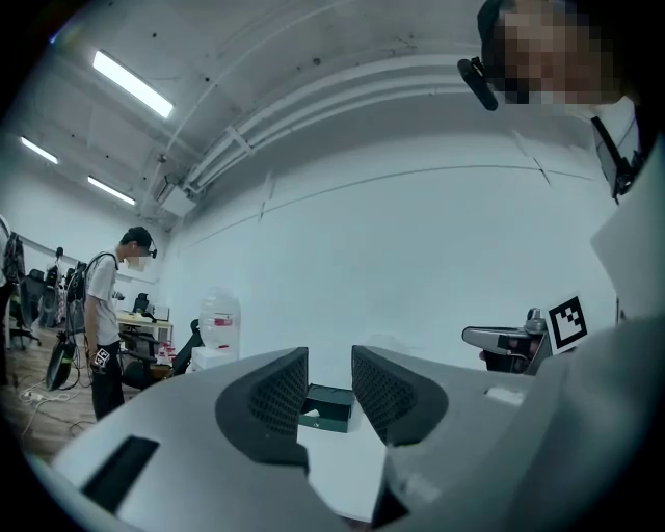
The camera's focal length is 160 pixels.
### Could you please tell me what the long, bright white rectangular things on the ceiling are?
Ceiling lights

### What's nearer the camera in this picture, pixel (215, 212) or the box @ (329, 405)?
The box @ (329, 405).

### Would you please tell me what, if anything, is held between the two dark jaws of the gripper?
Nothing, the jaws are open and empty

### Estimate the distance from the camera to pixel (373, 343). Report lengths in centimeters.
Approx. 76.5 cm.

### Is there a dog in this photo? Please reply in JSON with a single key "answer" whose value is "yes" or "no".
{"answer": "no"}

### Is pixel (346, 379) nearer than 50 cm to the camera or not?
Nope.

